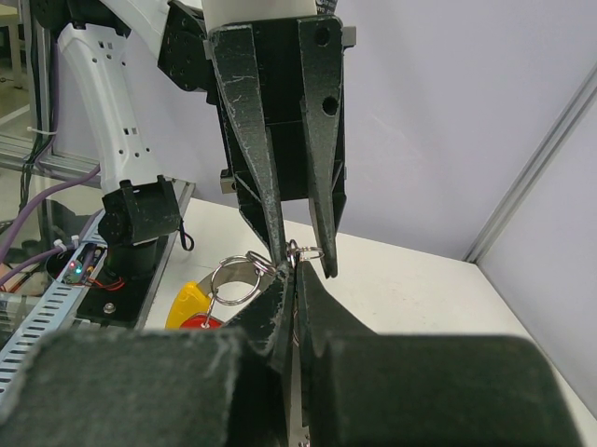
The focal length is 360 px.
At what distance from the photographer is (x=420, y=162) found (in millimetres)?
807

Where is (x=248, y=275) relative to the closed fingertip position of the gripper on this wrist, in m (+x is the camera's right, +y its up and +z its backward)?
(-0.023, -0.006, -0.023)

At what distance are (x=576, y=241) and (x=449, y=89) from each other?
38.5 centimetres

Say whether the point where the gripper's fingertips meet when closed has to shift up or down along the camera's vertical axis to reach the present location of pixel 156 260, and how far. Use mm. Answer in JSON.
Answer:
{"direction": "down", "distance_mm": 34}

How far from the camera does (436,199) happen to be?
86.1 centimetres

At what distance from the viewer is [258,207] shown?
0.673ft

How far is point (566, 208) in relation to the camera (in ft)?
2.391

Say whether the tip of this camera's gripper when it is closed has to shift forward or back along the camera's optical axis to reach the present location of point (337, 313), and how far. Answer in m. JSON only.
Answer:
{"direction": "back", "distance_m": 0.058}

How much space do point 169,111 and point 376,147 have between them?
0.431 metres

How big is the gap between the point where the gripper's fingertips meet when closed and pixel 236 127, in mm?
73

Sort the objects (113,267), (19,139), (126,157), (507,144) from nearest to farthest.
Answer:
(126,157)
(113,267)
(19,139)
(507,144)

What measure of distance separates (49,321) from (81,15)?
13.89 inches

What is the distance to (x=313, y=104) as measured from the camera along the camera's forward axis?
0.565 ft

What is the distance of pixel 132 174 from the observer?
0.434 meters

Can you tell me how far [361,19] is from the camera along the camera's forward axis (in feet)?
2.129

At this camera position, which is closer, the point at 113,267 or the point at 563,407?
the point at 563,407

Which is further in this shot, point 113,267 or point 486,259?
point 486,259

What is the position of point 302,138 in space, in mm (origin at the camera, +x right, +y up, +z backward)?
(2, 50, -205)

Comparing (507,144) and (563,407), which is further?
(507,144)

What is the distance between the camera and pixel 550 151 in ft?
2.579

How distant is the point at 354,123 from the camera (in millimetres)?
750

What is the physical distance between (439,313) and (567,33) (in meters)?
0.586

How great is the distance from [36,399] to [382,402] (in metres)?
0.029

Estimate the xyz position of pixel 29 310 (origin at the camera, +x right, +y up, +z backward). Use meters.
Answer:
(-0.324, -0.101, -0.430)

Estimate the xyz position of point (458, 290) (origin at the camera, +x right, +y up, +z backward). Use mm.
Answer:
(339, -137, -773)

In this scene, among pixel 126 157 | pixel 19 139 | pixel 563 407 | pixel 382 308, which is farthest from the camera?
pixel 19 139

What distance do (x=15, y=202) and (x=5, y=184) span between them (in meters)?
0.037
